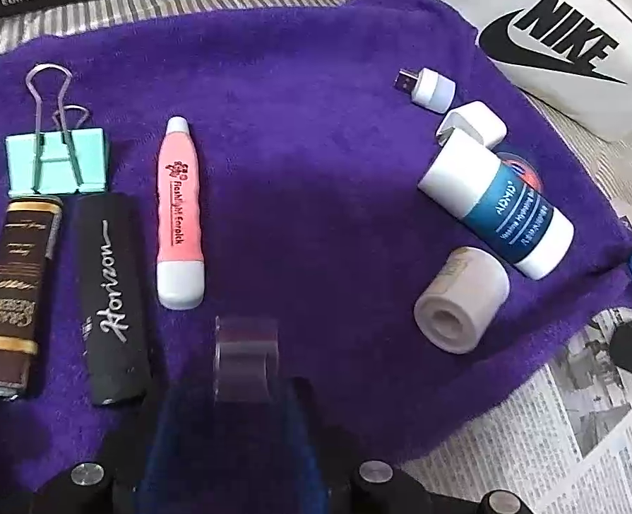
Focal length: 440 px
Distance of the pink tube at (181,213) from the lens?
(A) 4.4 cm (B) 15.2 cm (C) 2.4 cm (D) 8.2 cm
(B)

Need depth of the purple fleece towel at (308,157) from the camera.
(A) 13.7 cm (B) 19.9 cm
(B)

What's the distance to the mint-green binder clip at (55,157) from the camera position?
(A) 22.6 cm (B) 9.3 cm (C) 35.2 cm (D) 14.5 cm
(D)

Is the point at (68,424) set back farther from the camera than the point at (402,138)?
(A) Yes (B) No
(B)

In this picture, how far from the camera is the point at (288,228)?
(A) 17.6 cm (B) 25.0 cm
(A)

Need the farther of the point at (283,468) and the point at (70,41) from the camera.
(A) the point at (283,468) (B) the point at (70,41)
(B)

From this vantage point, how far off is the brown-and-gold lighter at (18,284)?
(A) 12.2 cm (B) 17.9 cm (C) 8.3 cm
(A)

